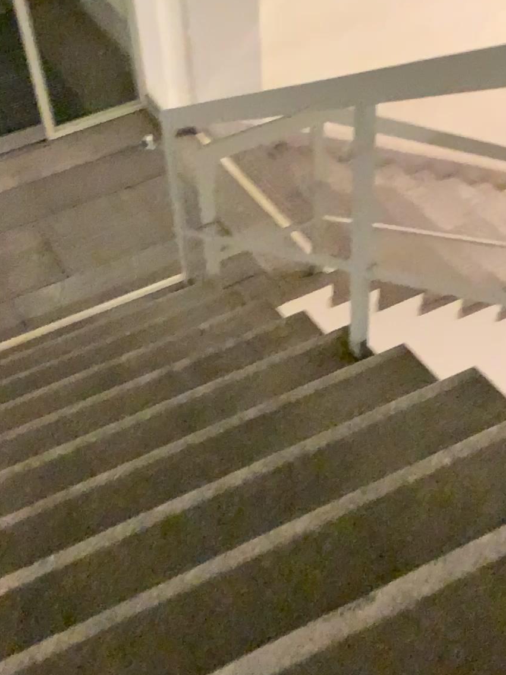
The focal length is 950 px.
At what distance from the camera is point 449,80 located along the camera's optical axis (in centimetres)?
188

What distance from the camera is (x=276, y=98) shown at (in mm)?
2470

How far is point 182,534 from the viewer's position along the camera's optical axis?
211cm

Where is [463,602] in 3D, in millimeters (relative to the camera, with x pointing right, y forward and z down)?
(346, 1618, 437)

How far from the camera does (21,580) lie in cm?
209

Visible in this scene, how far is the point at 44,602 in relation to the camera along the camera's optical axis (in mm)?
1999

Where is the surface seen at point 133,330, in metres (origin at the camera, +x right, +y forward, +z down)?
(-0.49, 3.86, -0.03)

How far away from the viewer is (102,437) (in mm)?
2796

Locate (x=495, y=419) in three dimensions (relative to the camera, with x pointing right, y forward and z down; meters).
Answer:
(0.56, 2.26, 0.19)

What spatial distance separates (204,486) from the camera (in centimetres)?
230

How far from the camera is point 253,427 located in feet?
8.38

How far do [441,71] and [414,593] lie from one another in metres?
1.01

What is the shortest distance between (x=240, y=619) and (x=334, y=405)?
0.88 meters

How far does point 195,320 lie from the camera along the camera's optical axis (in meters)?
3.77
